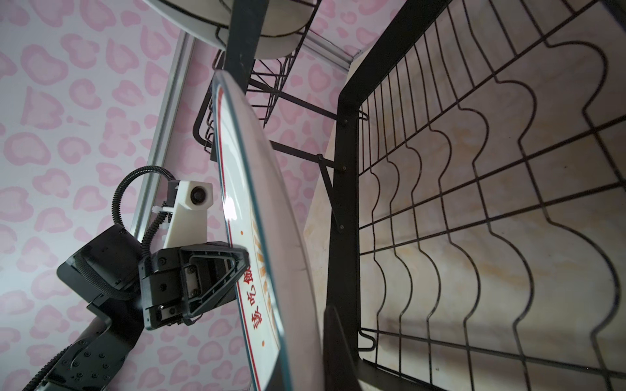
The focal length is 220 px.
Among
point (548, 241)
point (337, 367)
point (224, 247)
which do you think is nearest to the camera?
point (337, 367)

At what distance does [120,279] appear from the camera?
0.816 feet

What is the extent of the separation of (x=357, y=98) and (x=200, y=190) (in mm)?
322

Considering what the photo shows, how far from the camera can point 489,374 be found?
0.170m

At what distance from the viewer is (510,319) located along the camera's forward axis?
0.167 meters

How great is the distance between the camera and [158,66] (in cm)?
52.2

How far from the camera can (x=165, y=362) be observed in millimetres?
629

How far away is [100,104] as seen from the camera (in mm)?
499

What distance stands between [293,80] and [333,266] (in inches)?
20.58

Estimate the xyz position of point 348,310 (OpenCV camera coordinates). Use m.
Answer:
(0.051, 0.140, 0.289)

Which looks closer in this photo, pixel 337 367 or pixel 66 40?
pixel 337 367

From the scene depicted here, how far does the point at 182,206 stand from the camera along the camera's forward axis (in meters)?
0.251

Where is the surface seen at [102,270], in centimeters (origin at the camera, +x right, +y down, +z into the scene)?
(-23.3, 7.7, 24.4)

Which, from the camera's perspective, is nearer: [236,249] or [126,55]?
[236,249]

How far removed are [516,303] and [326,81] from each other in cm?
64.6

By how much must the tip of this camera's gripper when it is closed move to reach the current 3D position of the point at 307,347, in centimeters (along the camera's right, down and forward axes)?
(-0.1, -1.0, -3.1)

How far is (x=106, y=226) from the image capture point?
0.540 metres

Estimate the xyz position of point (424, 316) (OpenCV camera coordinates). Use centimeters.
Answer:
(11.8, 11.7, 22.7)

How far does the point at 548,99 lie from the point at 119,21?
75.1 cm

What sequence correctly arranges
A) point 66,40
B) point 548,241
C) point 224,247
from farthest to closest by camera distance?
point 66,40
point 224,247
point 548,241

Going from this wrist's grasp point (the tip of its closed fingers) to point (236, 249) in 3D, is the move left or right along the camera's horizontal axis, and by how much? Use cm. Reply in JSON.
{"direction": "left", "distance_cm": 7.3}

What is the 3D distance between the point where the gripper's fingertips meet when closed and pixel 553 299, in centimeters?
17.8

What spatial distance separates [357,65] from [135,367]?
966 millimetres

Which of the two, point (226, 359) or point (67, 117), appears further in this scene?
point (226, 359)

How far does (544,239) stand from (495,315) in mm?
66

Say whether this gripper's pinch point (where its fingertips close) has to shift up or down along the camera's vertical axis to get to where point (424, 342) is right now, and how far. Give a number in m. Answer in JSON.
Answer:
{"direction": "down", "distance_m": 0.087}

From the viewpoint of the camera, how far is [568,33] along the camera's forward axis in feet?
0.573
